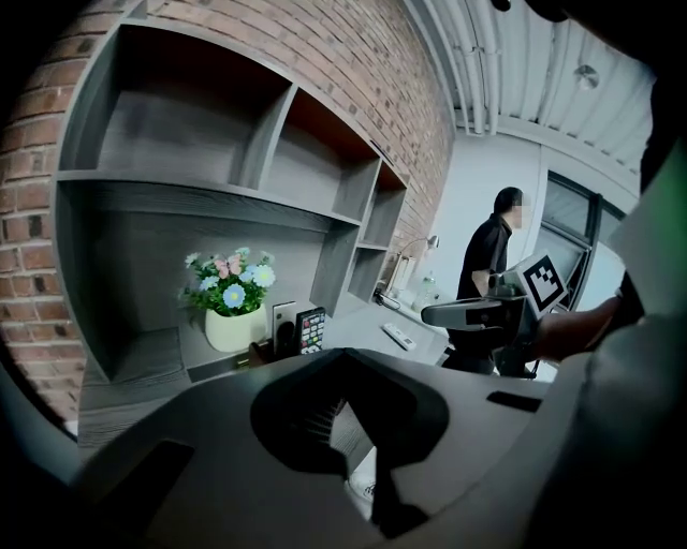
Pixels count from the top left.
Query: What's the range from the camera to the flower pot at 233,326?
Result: 249 mm
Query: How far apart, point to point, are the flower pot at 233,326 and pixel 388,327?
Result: 497 mm
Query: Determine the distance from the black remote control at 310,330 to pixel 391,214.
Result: 609 mm
